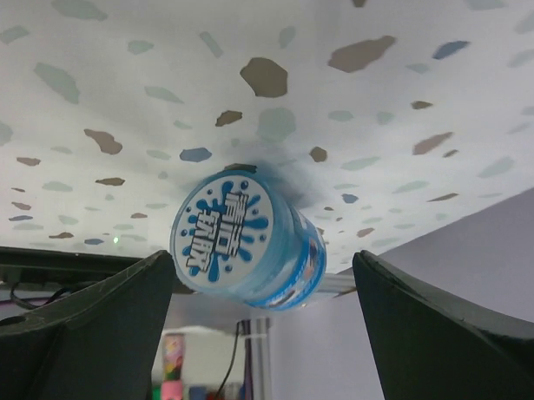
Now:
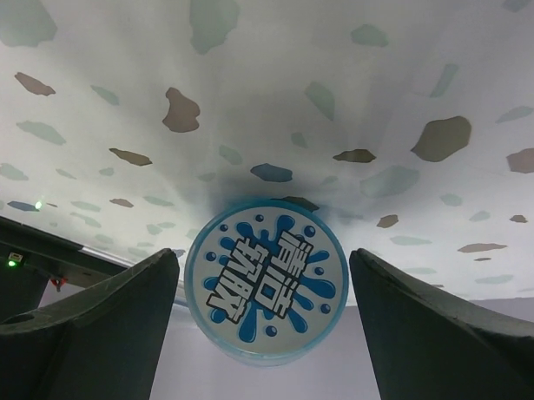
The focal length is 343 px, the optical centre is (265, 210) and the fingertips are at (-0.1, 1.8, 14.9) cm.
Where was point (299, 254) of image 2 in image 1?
[240, 205]
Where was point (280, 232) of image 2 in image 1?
[224, 195]
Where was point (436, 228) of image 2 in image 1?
[366, 143]
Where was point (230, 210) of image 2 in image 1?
[191, 194]
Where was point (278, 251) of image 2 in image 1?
[225, 209]
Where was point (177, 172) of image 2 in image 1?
[144, 180]
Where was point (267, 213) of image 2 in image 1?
[214, 185]
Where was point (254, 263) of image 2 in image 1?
[211, 225]
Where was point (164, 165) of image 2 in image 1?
[133, 178]
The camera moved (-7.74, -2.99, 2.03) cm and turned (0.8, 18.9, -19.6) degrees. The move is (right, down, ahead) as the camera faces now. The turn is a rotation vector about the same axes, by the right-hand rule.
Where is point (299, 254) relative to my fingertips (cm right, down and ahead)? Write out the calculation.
Match in image 1: (240, 205)
Lens distortion: small
Without the rotation = (240, 205) rotated by (-0.8, -18.9, 19.6) degrees = (124, 180)
Shift in x = 124 - 299 = -175 px
Pixels from centre = 124 - 265 = -141 px
Depth = (focal length * move right - pixels from centre * move ahead) / shift = (343 * (-7.74) - (-141) * 2.03) / (-175) = (-2654.82 - (-286.23)) / (-175) = -2368.59 / (-175) = 13.5 cm
Right of the camera = (x - centre x) * depth / focal length = (299 - 265) * 13.5 / 343 = 1.3 cm
Down from the camera = (y - centre y) * depth / focal length = (254 - 210) * 13.5 / 343 = 1.7 cm
From the fingertips = (right, down, depth) - fingertips = (1.3, 1.7, 13.5) - (-0.1, 1.8, 14.9) = (1.4, -0.1, -1.4) cm
Between the fingers? maybe
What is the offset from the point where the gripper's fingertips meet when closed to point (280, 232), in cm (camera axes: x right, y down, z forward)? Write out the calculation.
Match in image 1: (224, 195)
Lens distortion: small
Without the rotation = (224, 195) rotated by (-0.8, -18.9, 19.6) degrees = (110, 164)
Shift in x = 110 - 280 = -170 px
Pixels from centre = 110 - 265 = -155 px
Depth = (focal length * move right - pixels from centre * move ahead) / shift = (343 * (-7.74) - (-155) * 2.03) / (-170) = (-2654.82 - (-314.65)) / (-170) = -2340.17 / (-170) = 13.8 cm
Right of the camera = (x - centre x) * depth / focal length = (280 - 265) * 13.8 / 343 = 0.6 cm
Down from the camera = (y - centre y) * depth / focal length = (232 - 210) * 13.8 / 343 = 0.9 cm
From the fingertips = (right, down, depth) - fingertips = (0.6, 0.9, 13.8) - (-0.1, 1.8, 14.9) = (0.7, -0.9, -1.1) cm
Between the fingers? maybe
